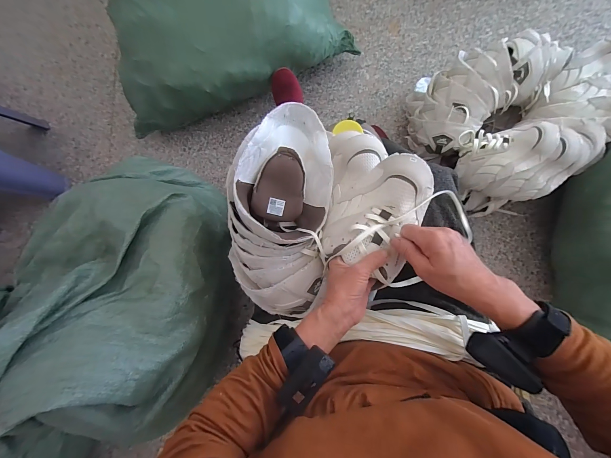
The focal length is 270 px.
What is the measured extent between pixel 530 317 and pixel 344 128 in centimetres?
38.2

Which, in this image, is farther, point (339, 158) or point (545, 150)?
point (545, 150)

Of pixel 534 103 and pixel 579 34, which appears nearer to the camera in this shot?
pixel 534 103

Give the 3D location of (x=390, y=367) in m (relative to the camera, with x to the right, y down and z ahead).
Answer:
(0.111, 0.181, 0.352)

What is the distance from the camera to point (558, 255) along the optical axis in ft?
2.31

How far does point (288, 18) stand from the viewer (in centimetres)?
69.8

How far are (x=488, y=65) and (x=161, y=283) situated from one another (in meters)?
0.81

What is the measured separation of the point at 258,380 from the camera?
0.32 m

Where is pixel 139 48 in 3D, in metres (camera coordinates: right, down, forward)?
(-0.451, -0.490, 0.734)

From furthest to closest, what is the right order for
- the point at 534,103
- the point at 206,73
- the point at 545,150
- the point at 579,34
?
the point at 579,34 > the point at 206,73 > the point at 534,103 > the point at 545,150

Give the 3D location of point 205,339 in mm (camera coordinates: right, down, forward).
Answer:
(-198, 218, 535)

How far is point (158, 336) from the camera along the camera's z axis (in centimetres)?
45.6

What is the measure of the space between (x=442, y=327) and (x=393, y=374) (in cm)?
9.9

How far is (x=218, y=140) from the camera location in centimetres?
96.2

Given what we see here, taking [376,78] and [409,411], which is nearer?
[409,411]

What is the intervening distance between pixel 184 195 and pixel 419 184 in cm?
44.8

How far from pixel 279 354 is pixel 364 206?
23.7 centimetres

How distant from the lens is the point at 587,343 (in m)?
0.26

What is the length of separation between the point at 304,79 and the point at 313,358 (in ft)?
3.02

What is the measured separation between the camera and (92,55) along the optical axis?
104.2cm

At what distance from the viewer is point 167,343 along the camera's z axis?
46.0cm

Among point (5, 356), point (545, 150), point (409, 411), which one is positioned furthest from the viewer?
point (545, 150)

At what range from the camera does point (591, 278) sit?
62.6 cm
